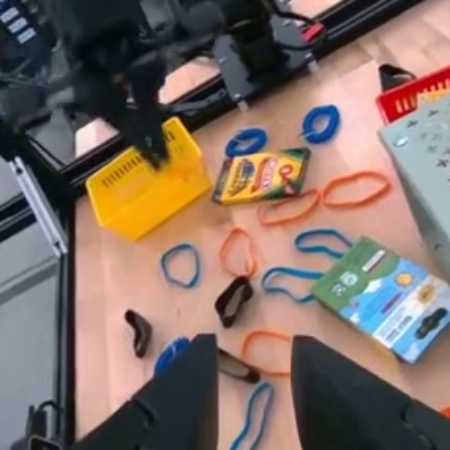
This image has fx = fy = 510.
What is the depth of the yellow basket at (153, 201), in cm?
64.3
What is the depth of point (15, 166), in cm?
72.9
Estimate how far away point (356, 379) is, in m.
0.082
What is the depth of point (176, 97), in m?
0.824
